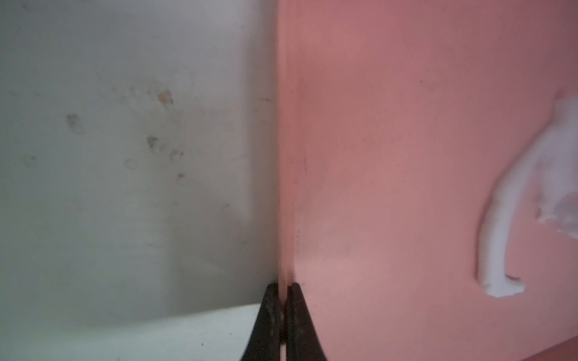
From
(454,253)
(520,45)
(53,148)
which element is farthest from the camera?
(454,253)

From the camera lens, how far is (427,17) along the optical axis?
0.076 m

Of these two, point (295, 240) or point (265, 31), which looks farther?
point (295, 240)

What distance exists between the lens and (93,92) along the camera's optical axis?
0.061 metres

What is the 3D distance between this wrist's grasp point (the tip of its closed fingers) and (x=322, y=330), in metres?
0.029

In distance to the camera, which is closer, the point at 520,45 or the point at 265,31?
the point at 265,31

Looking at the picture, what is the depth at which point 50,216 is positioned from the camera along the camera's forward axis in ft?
0.221

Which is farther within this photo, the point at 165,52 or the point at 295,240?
the point at 295,240

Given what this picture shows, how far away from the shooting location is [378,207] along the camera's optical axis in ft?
0.310

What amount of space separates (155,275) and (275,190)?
0.058 metres

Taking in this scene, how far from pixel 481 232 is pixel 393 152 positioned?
0.079 metres

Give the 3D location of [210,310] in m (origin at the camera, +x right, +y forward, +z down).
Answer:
(-0.035, 0.092, 0.057)

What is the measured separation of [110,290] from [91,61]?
0.076 metres

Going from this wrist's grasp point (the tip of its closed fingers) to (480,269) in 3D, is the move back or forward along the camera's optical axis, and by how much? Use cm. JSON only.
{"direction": "forward", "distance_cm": 2.6}

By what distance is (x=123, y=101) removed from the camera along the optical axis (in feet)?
0.207

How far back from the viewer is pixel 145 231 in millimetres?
75

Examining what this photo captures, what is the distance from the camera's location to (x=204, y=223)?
8.0 centimetres

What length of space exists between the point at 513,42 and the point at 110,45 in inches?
6.11

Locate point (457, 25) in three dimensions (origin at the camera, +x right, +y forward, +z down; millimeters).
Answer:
(68, 80, -57)

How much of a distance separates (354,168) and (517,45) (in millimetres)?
89

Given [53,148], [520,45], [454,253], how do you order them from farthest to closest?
[454,253] > [520,45] > [53,148]

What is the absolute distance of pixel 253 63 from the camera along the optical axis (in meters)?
0.067

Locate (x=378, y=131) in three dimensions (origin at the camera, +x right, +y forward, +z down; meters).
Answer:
(0.038, 0.085, -0.018)

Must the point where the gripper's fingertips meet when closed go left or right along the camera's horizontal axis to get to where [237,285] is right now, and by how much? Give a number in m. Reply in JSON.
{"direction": "left", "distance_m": 0.022}

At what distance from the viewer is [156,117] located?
0.066 m

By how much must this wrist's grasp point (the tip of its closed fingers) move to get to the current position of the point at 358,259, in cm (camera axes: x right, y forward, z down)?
(3.5, 0.3, -1.3)

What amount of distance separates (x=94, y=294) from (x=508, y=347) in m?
0.269
